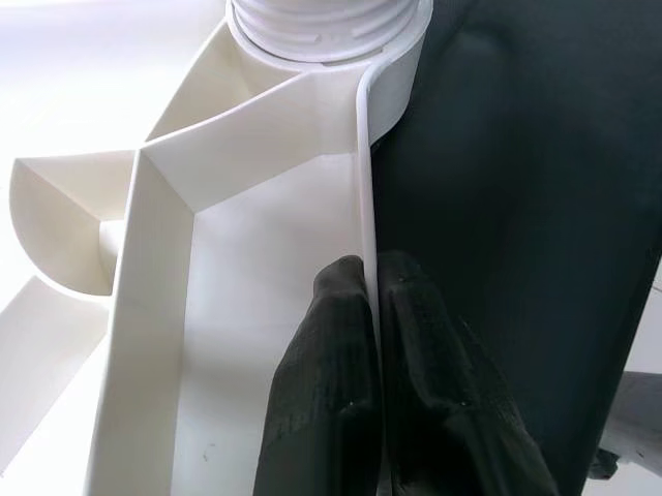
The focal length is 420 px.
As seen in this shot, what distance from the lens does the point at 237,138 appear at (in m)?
0.125

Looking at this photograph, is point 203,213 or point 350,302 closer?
point 350,302

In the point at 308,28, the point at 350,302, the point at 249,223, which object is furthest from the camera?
the point at 249,223

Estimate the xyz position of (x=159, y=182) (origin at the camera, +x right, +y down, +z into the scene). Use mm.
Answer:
(-53, -20, 127)

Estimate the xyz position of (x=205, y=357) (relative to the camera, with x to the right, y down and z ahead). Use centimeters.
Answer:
(-3.8, 3.2, 12.4)

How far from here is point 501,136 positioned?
0.143 metres

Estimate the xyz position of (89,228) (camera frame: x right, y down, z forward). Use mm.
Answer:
(-81, -7, 139)

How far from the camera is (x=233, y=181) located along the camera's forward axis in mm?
138

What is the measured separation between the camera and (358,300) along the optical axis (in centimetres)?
7.2

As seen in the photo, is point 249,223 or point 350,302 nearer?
point 350,302

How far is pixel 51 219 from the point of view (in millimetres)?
126

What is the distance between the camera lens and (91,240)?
138 mm

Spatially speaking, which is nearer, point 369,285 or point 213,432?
point 369,285

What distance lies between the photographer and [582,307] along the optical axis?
0.116 m

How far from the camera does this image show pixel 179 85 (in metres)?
0.136

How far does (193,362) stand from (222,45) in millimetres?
101

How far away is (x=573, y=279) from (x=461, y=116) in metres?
0.066

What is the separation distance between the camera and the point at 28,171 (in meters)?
0.122

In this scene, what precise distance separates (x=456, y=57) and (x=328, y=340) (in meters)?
0.137

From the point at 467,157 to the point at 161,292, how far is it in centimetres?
10.5

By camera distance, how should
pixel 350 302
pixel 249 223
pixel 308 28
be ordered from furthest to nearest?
pixel 249 223, pixel 308 28, pixel 350 302

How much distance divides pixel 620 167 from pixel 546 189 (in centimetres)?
2.6
